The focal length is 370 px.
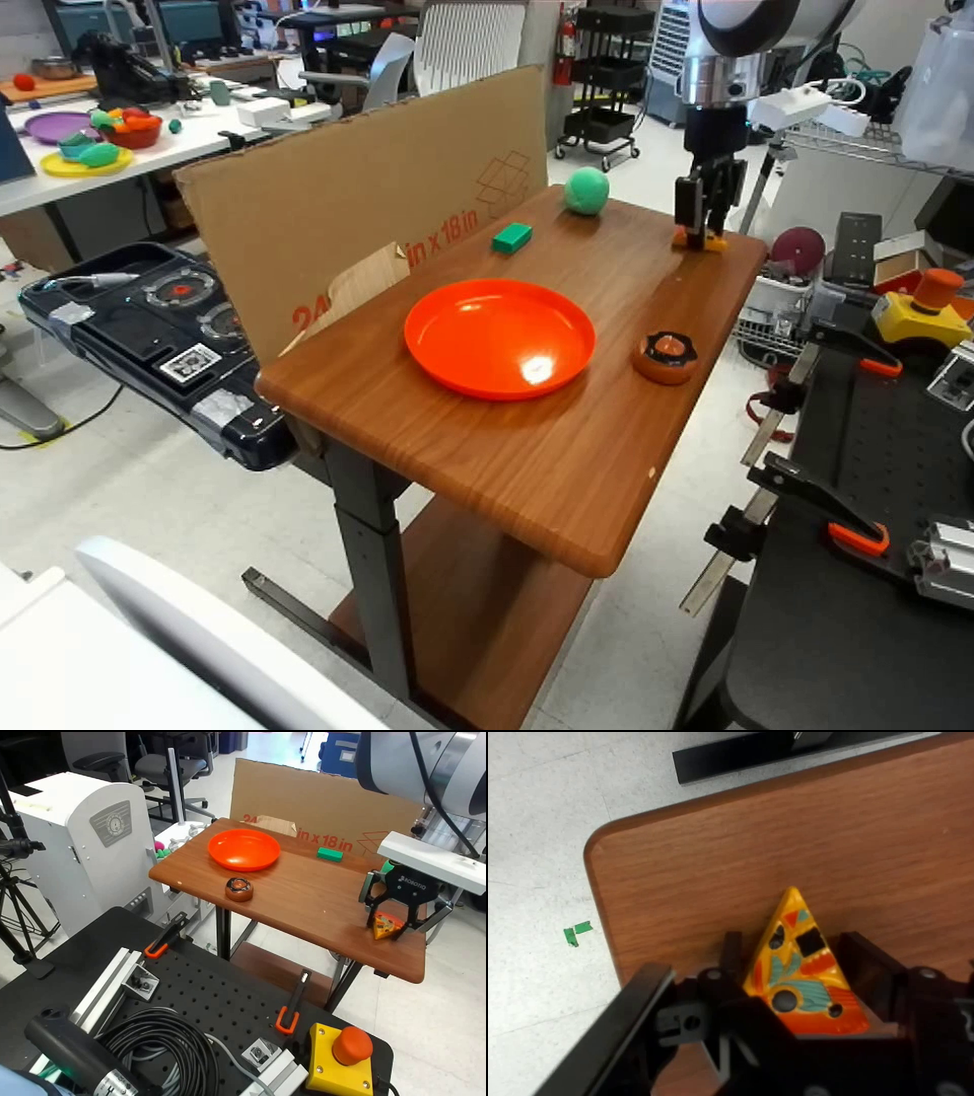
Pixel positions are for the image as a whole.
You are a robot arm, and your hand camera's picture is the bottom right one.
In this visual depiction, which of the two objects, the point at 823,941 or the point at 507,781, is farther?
the point at 507,781

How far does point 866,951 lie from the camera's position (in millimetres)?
139

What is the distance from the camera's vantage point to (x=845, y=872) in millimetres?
172

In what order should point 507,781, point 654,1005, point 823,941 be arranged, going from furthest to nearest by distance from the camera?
point 507,781, point 823,941, point 654,1005

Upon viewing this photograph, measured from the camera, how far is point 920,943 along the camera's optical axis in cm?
17.6

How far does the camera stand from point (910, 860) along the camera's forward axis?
171mm

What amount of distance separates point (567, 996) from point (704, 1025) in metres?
0.970

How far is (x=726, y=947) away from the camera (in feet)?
0.521

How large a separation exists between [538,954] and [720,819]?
3.109 ft

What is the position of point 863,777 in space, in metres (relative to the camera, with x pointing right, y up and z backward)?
(0.059, 0.061, -0.166)

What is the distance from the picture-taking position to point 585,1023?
0.982 meters

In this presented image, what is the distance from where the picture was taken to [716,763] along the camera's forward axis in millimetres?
877

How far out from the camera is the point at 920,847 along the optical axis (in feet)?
0.559

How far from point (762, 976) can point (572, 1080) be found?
0.211ft

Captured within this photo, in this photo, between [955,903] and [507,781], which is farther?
[507,781]

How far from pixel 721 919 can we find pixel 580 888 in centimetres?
85.8

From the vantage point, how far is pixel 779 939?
15.9 centimetres

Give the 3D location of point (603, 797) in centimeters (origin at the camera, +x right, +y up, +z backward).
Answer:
(-31.3, 28.5, -91.2)

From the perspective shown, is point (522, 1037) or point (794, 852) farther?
point (522, 1037)

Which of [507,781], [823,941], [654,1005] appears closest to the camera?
[654,1005]

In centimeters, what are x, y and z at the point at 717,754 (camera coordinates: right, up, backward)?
(-3.2, 37.5, -87.5)

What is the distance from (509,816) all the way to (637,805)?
32.3cm

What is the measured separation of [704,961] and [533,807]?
3.041 ft
